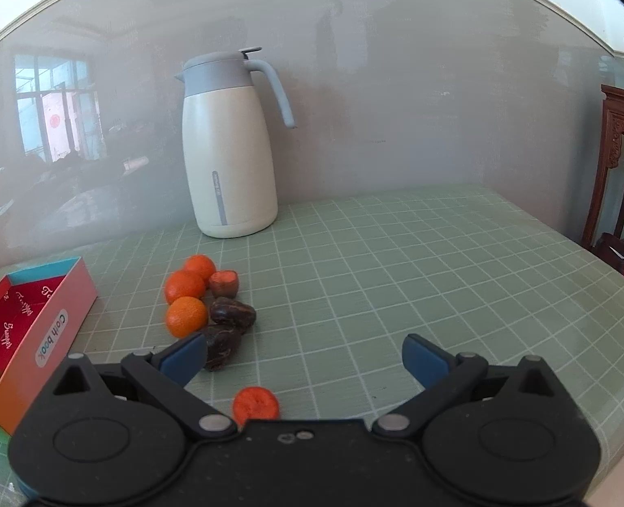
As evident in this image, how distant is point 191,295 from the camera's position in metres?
0.260

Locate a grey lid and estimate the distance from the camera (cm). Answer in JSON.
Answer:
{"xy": [216, 74], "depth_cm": 32.3}

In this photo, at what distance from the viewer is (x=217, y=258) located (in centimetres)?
37.2

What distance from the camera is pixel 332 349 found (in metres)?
0.229

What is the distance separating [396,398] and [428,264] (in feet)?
0.598

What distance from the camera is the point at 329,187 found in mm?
536

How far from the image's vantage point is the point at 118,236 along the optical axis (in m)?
0.496

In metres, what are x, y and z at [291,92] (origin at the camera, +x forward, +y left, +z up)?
(0.452, 0.033, 0.267)

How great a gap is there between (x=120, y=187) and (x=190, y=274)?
1.079 feet

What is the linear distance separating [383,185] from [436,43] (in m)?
0.315

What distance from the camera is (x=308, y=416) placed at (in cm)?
17.7

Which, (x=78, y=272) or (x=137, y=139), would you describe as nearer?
(x=78, y=272)

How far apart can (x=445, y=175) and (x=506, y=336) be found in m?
0.436

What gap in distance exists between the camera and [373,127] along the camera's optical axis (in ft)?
1.645

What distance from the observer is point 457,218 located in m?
0.426

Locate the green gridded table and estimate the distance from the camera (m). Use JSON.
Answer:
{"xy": [393, 252], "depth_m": 0.352}

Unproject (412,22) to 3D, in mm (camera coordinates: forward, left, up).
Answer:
(417, -189, 430)

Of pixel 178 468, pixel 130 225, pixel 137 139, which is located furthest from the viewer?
pixel 130 225

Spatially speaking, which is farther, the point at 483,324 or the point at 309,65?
the point at 309,65
